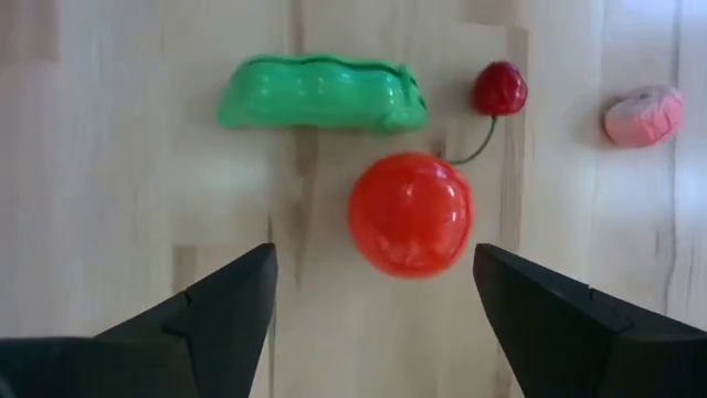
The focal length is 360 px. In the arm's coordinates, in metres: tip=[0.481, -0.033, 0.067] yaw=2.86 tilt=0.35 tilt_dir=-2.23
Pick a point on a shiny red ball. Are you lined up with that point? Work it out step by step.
Shiny red ball: at (411, 203)
Going straight down, the gripper lands at: (364, 240)
Offset right in the image ≈ 0.017 m
Offset up in the image ≈ 0.016 m
Image right, in the arm's axes = (cos(yaw), sin(yaw)) = (cos(2.86), sin(2.86)) = (-0.961, 0.278)
Image up, in the arm's axes = (-sin(yaw), cos(yaw)) = (-0.278, -0.961)
Move = offset right · image right + offset up · image up = 0.017 · (-0.961, 0.278) + 0.016 · (-0.278, -0.961) = (-0.021, -0.011) m
New position = tip + move = (0.481, -0.033) + (-0.021, -0.011) = (0.460, -0.044) m
Length of the move = √((-0.021)² + (-0.011)²) = 0.024 m
Lined up (within 0.02 m)? 0.024 ≥ 0.02, so no
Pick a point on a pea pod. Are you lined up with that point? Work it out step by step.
Pea pod: at (329, 92)
Going straight down, the gripper lands at: (364, 240)
Offset right in the image ≈ -0.016 m
Offset up in the image ≈ 0.061 m
Image right, in the arm's axes = (cos(yaw), sin(yaw)) = (cos(2.86), sin(2.86)) = (-0.961, 0.278)
Image up, in the arm's axes = (-sin(yaw), cos(yaw)) = (-0.278, -0.961)
Move = offset right · image right + offset up · image up = -0.016 · (-0.961, 0.278) + 0.061 · (-0.278, -0.961) = (-0.002, -0.063) m
New position = tip + move = (0.481, -0.033) + (-0.002, -0.063) = (0.479, -0.096) m
Length of the move = √((-0.002)² + (-0.063)²) = 0.063 m
Lined up (within 0.02 m)? 0.063 ≥ 0.02, so no
